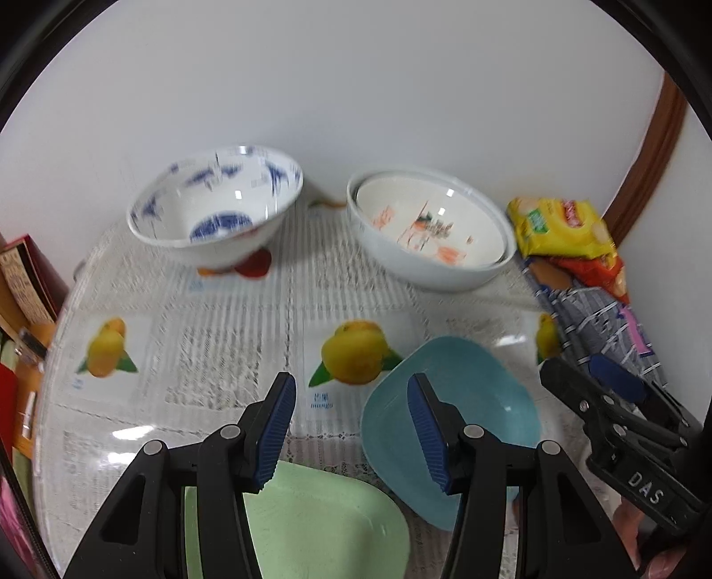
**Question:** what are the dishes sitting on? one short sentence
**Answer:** they're on a table covered with a fruit-and-text print cloth.

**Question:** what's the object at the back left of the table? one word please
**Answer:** bowl

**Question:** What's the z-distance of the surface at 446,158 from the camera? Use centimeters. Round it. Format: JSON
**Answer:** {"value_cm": 33}

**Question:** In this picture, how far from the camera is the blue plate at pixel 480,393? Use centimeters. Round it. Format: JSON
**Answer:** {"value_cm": 21}

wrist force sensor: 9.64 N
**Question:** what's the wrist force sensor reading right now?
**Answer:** 9.64 N

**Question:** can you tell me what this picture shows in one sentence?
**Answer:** a robot gripper's black and blue fingers are over a table with two white patterned bowls, a green plate, a teal plate and some bright snack-style packets at the right.

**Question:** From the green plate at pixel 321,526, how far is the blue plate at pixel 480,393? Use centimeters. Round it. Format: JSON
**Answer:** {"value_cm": 17}

